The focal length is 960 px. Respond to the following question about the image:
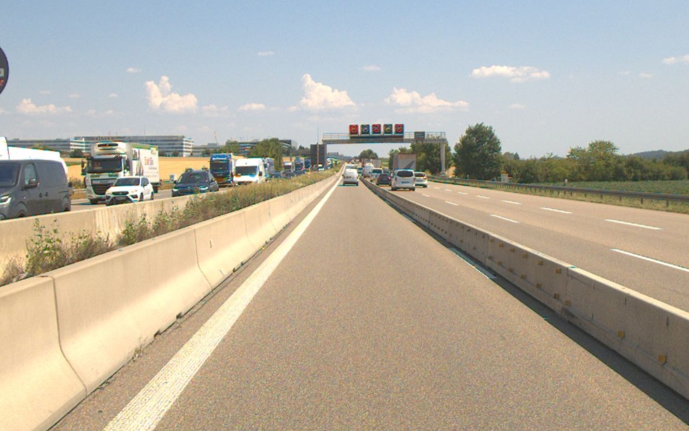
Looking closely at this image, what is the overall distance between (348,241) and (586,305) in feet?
39.9

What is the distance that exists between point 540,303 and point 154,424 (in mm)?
6670

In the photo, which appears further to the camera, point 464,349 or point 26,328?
point 464,349

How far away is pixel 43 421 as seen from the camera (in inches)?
219

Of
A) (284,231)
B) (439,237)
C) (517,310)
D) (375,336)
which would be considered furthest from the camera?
(284,231)

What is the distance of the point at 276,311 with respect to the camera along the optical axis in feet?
35.1

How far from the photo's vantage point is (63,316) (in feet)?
21.7

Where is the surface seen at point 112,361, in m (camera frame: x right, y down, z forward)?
(-1.73, 1.03, 7.27)

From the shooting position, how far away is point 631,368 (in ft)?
25.4

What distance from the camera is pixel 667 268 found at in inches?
641

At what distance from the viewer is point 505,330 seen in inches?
379

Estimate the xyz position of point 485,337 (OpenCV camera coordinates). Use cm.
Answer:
(132, 110, 906)

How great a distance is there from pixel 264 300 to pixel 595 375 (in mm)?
5097

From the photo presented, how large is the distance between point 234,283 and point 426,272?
3.22 m

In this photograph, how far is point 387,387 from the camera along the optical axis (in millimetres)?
6992

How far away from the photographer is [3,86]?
35.2 feet

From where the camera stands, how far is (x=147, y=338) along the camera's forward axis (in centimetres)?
839

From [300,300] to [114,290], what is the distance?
3891 millimetres

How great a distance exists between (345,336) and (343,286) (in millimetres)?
3993

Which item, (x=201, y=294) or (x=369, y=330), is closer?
(x=369, y=330)

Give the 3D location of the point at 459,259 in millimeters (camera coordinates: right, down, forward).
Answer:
(2087, 769, 17387)

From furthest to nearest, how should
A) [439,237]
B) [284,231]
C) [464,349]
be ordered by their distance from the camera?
[284,231], [439,237], [464,349]

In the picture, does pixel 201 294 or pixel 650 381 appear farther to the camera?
pixel 201 294
